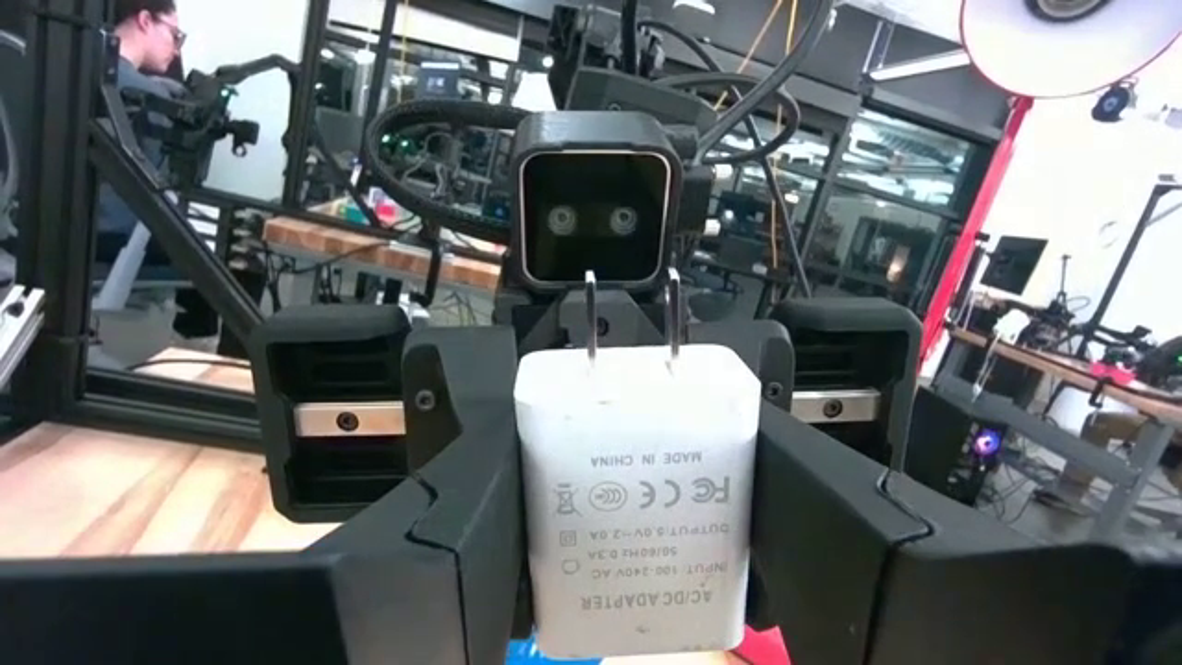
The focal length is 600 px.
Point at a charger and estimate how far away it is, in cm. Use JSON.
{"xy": [638, 416], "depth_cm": 8.6}
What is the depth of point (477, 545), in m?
0.069
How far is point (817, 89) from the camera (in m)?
4.628
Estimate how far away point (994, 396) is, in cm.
329.7
